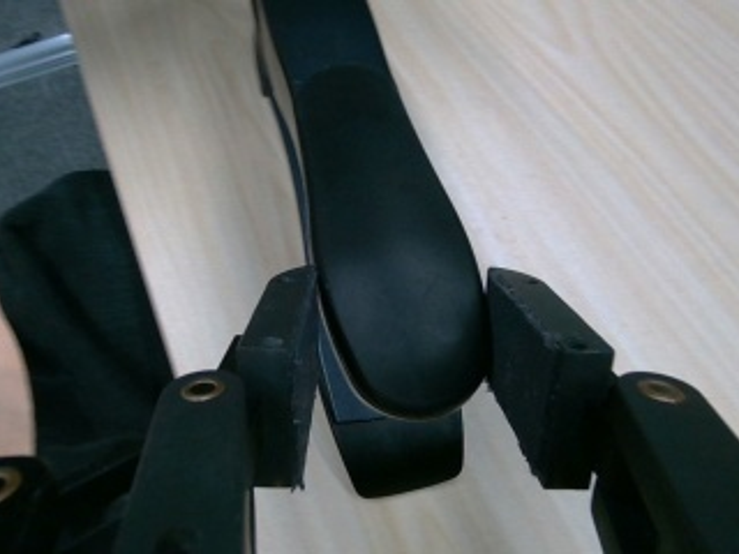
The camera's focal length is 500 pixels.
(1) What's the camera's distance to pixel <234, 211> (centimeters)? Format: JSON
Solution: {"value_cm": 22.6}
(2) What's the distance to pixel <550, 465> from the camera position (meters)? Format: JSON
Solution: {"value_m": 0.077}
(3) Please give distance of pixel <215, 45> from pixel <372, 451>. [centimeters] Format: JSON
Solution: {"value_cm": 22.5}
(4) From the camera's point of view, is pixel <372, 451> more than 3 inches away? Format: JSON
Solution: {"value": true}
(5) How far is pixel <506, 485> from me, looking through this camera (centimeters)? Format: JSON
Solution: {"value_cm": 17.9}
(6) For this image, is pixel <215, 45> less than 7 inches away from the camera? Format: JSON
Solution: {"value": false}
